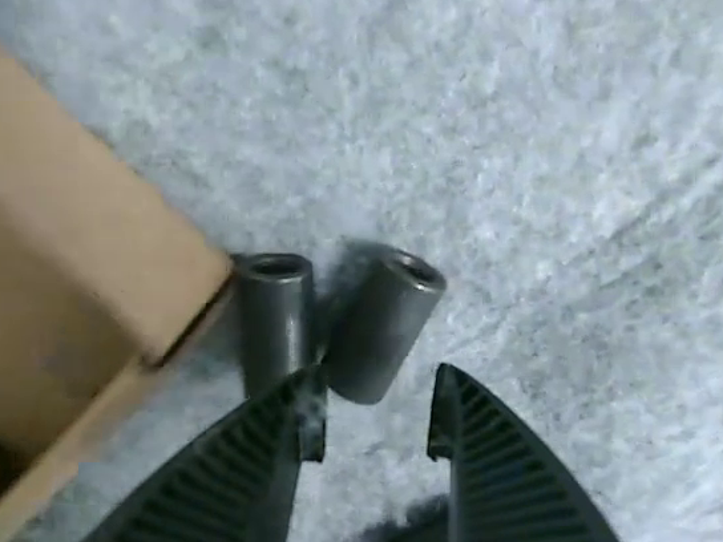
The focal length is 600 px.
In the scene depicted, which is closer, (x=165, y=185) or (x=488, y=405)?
(x=488, y=405)

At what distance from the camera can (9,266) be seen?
6.01 inches

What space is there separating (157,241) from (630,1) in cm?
11.1

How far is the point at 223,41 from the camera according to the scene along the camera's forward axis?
0.441 feet

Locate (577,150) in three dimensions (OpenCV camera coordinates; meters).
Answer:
(0.049, -0.027, 0.135)

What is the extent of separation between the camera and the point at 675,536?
16.7 cm

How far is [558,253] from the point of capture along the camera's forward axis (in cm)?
14.3

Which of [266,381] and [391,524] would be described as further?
[391,524]

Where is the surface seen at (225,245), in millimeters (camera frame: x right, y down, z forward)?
(-34, -6, 150)

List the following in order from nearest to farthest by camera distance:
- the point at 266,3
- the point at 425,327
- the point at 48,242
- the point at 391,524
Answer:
1. the point at 48,242
2. the point at 266,3
3. the point at 425,327
4. the point at 391,524

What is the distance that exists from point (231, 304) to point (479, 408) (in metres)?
0.071

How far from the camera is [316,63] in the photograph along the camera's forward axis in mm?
134

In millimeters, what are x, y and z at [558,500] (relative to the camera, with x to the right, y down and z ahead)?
(29, 34, 89)

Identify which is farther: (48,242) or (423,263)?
(423,263)

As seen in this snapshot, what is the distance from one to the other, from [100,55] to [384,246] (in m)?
0.079

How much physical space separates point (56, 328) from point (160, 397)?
0.032 m

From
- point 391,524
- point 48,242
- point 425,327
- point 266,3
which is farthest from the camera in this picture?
point 391,524

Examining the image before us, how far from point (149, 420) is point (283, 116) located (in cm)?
9.2

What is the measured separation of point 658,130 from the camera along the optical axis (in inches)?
5.22

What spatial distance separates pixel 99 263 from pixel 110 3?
65 mm

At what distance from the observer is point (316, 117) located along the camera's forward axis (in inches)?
5.43

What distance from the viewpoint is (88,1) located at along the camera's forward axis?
13.4cm

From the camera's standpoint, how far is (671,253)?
141 mm
